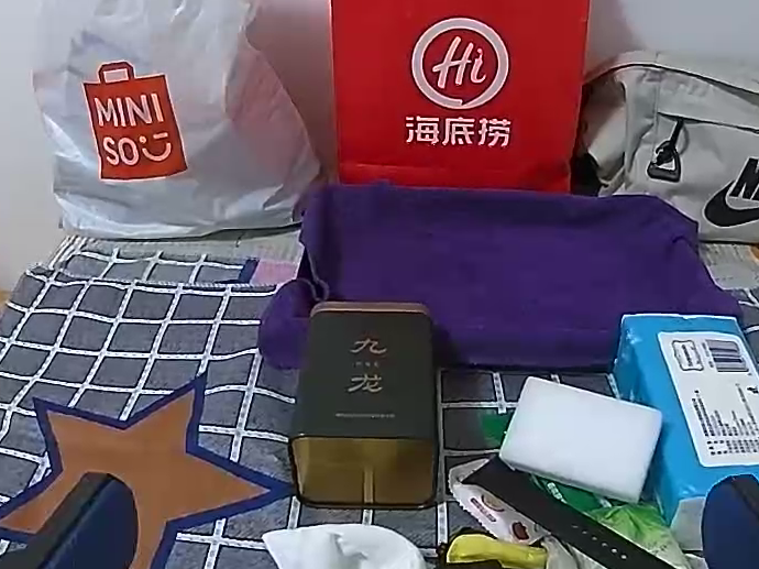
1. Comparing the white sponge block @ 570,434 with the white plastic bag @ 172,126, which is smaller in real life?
The white sponge block
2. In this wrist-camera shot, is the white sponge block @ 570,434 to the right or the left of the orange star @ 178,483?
Right
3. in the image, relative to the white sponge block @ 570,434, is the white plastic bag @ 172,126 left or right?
Left
